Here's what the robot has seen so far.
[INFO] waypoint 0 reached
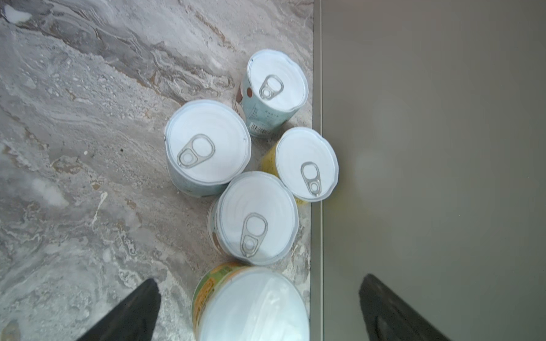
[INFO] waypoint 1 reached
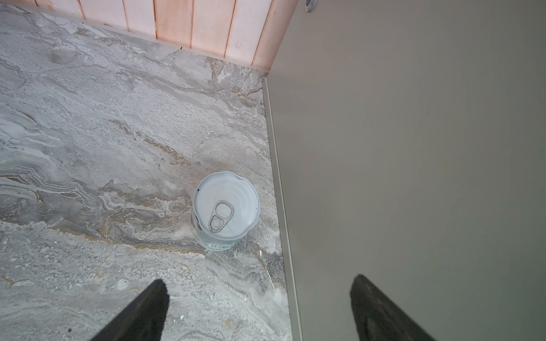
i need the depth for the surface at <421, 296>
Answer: 13.2 centimeters.
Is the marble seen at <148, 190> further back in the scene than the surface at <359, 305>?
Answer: Yes.
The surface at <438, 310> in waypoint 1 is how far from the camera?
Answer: 12.3 centimeters.
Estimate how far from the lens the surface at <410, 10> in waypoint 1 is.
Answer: 15.0 centimeters.
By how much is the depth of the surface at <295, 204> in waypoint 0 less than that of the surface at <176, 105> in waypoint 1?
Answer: 13.2 centimeters.
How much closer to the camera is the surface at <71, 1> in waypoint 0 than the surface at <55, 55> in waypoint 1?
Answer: 6.6 centimeters.
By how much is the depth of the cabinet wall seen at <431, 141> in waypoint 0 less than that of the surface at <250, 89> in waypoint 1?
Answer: 25.2 centimeters.
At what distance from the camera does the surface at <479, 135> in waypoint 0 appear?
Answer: 13.5 centimeters.
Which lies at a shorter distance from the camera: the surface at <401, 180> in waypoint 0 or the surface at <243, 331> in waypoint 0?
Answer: The surface at <243, 331> in waypoint 0.
